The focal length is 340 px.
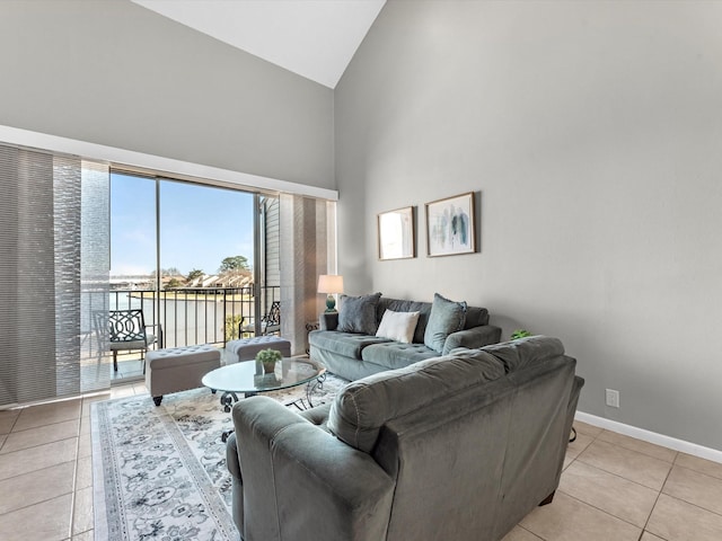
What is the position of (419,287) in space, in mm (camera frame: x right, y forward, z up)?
(725, 4258, -218)

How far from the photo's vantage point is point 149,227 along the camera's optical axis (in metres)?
4.20

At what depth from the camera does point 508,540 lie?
1585 millimetres

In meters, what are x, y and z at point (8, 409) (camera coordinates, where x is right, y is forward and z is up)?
(-3.20, 3.10, -1.27)

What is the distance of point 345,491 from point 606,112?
10.6 feet

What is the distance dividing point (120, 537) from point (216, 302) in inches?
164

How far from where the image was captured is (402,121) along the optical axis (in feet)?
14.5

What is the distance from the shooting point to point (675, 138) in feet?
7.76

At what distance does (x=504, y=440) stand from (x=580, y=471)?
4.21 ft

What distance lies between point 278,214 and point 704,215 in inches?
175

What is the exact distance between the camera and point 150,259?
420cm

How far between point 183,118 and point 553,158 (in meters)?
4.07

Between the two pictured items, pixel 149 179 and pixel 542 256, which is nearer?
pixel 542 256

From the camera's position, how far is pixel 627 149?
2572 millimetres

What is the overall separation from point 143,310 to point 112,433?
2023 millimetres

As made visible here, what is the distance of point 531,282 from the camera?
10.3 ft

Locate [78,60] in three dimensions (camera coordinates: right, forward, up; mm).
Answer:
(-2863, 3457, 2131)

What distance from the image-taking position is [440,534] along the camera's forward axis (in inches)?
45.4

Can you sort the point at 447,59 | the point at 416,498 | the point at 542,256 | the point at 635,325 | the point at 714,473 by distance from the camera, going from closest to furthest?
the point at 416,498, the point at 714,473, the point at 635,325, the point at 542,256, the point at 447,59

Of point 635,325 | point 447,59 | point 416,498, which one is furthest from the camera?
point 447,59

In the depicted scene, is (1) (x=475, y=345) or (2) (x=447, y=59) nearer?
(1) (x=475, y=345)

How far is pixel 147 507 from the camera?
5.89ft

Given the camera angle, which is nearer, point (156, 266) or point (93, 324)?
point (93, 324)
